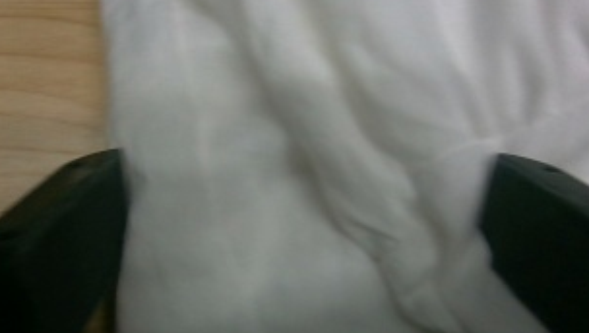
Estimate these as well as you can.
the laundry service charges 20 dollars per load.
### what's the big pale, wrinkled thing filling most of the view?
it's a piece of white cloth.

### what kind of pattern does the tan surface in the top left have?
wood grain

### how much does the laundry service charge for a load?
it charges 20 dollars per load.

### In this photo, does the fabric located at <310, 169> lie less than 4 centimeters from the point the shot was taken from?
Nope

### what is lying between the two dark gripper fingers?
white fabric

